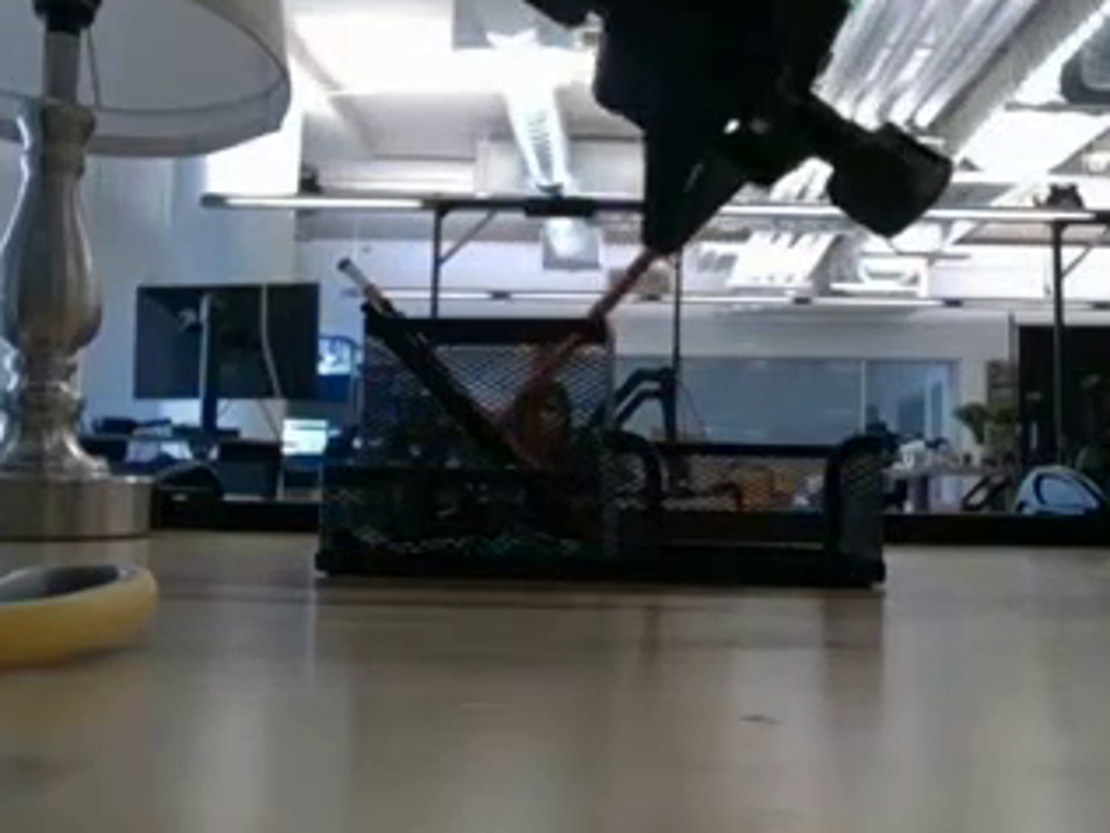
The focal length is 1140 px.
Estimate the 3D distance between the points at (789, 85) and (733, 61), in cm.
2.5
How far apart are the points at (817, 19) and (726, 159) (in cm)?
6.1
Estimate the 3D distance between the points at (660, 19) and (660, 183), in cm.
10.2
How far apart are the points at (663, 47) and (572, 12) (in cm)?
8.0
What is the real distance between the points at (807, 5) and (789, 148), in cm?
6.3
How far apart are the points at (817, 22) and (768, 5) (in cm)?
2.4
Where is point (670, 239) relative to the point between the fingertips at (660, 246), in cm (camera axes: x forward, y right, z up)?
-1.2, 0.4, 0.2
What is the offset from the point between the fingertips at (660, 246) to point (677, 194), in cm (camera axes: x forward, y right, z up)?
-1.4, 0.7, 2.1
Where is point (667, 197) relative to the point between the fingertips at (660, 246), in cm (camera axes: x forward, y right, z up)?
-2.2, 0.2, 1.8
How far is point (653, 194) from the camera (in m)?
0.49
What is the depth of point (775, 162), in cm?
44.6
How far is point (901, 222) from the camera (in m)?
0.41
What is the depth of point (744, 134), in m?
0.38
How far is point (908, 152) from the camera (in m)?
0.42
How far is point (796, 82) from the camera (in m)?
0.37
